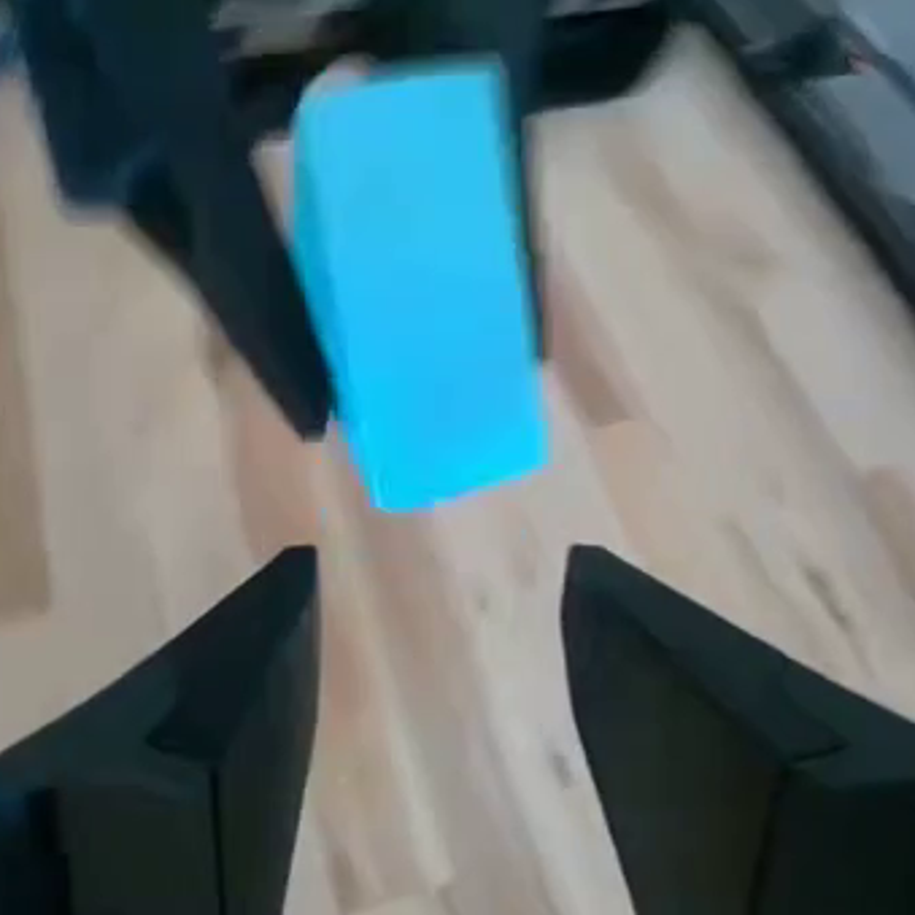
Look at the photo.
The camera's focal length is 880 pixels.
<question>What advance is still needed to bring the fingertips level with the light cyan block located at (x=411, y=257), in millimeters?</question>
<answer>22 mm</answer>
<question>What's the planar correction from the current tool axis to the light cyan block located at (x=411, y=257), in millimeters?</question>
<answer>left 4 mm / up 37 mm</answer>
